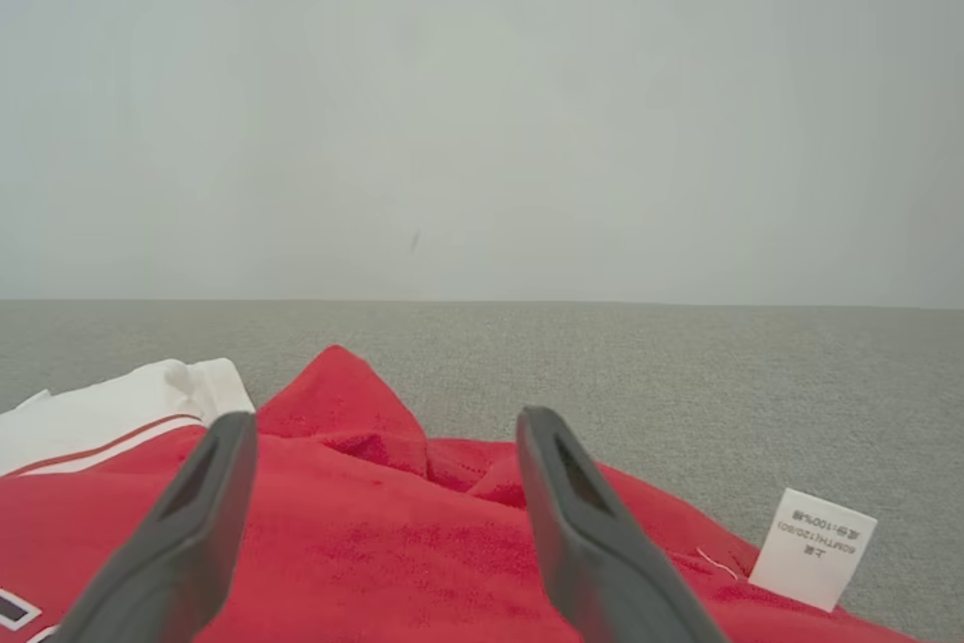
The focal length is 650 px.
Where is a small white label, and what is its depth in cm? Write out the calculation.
Pixel: (819, 533)
Edge pixels: (793, 598), (831, 503)
Span in pixels = √((831 - 793)² + (598 - 503)²) = 102 px
True span ≈ 3.1 cm
Depth = focal length · true span / span in pixels = 650 · 3.1 / 102 = 19.8 cm
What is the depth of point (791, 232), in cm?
56.5
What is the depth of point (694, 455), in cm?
28.4
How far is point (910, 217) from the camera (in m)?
0.543
